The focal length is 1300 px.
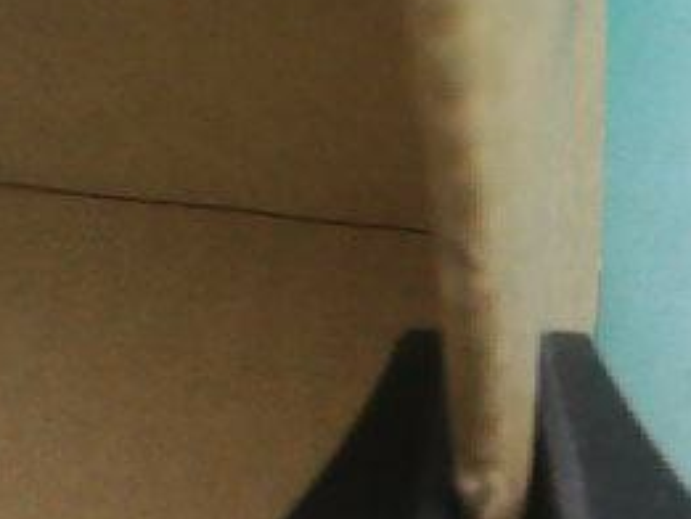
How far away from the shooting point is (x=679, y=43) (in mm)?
259

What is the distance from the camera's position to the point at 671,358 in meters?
0.235

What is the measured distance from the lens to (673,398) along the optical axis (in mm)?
232

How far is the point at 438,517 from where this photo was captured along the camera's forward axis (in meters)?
0.089

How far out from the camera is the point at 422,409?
0.340 feet
